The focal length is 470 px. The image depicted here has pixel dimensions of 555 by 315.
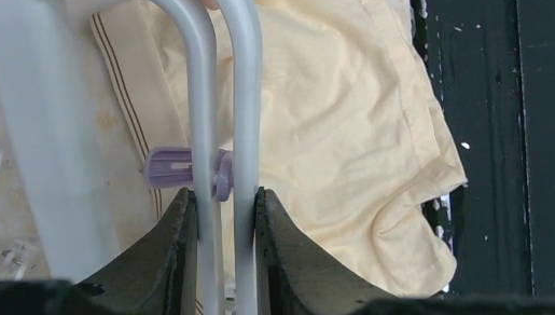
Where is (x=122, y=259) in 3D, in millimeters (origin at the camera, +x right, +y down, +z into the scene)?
(-31, 20, 89)

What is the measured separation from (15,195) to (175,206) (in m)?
0.223

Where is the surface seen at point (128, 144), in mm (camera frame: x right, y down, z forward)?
(-99, -9, 301)

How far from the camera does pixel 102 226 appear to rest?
153mm

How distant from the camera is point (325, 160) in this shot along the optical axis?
0.312 meters

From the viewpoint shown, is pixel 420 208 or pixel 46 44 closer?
pixel 46 44

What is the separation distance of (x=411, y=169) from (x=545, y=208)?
0.096 meters

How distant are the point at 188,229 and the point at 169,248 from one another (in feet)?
0.062

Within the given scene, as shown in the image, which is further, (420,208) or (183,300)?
(420,208)

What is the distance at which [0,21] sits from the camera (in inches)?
4.44

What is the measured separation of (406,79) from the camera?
0.311 m

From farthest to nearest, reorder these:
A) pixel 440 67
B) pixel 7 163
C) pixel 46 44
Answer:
pixel 440 67, pixel 7 163, pixel 46 44

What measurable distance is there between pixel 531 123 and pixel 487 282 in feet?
0.362

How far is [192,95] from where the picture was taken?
11.7 cm

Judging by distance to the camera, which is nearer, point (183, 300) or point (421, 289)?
point (183, 300)

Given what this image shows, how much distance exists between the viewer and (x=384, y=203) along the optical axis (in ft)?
1.029

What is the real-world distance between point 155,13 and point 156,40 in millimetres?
18

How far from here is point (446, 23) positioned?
321 millimetres

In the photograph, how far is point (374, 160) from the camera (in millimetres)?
315

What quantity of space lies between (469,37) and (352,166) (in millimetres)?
117

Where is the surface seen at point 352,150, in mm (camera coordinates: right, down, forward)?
(49, -5, 314)

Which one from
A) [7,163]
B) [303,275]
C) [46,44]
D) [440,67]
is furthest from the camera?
[440,67]

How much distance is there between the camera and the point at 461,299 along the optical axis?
3.5cm
